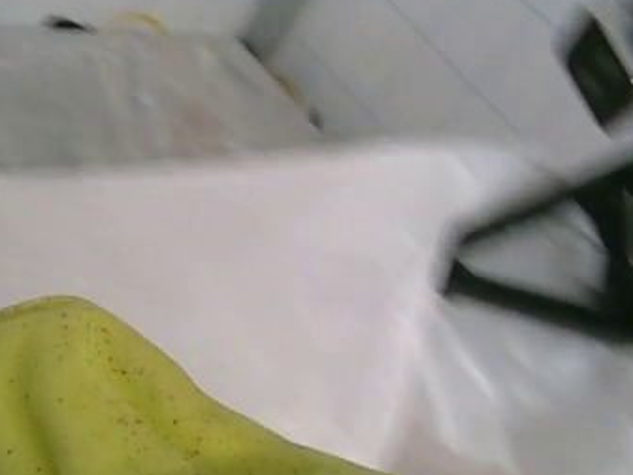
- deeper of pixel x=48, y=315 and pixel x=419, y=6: pixel x=419, y=6
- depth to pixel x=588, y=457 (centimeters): 24.4
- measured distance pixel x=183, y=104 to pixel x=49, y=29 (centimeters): 12.8
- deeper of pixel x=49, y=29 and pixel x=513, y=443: pixel x=49, y=29
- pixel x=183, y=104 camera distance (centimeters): 65.2
